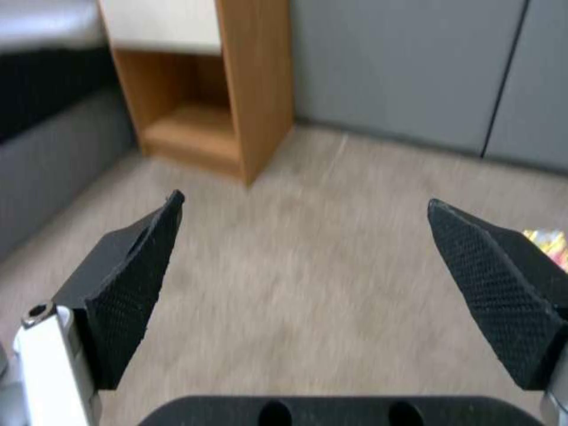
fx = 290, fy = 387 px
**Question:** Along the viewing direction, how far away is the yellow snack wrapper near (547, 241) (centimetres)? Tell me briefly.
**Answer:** I'd say 52.1 centimeters.

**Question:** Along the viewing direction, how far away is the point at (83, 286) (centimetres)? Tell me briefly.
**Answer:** I'd say 7.5 centimeters.

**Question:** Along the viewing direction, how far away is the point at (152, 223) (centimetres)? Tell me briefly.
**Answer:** I'd say 9.9 centimeters.

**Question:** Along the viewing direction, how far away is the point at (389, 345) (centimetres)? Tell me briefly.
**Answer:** I'd say 45.5 centimeters.

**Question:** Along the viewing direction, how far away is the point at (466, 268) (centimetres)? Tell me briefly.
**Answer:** I'd say 9.7 centimeters.

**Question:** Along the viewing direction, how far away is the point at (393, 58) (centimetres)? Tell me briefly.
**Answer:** I'd say 75.1 centimeters.

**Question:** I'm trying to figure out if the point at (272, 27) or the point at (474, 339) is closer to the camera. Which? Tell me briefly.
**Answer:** It looks like the point at (474, 339) is nearer.

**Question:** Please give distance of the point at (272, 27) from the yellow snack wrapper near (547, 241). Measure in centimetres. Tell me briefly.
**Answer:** My estimate is 70.0 centimeters.

